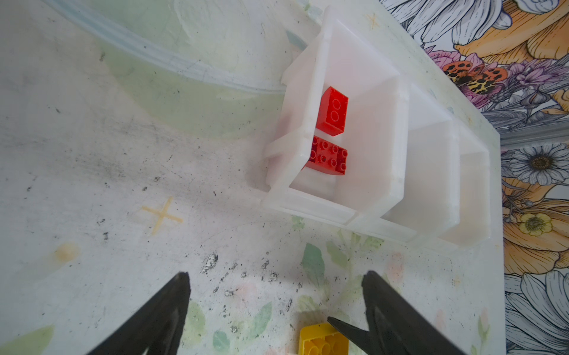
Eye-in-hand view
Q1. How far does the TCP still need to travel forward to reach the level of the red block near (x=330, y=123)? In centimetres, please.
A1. About 18.6 cm

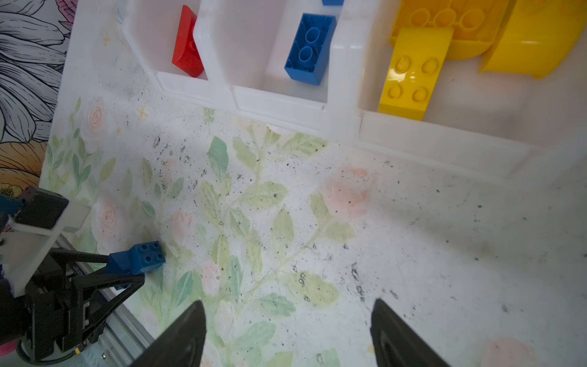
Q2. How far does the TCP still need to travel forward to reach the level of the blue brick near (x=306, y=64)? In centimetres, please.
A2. About 15.6 cm

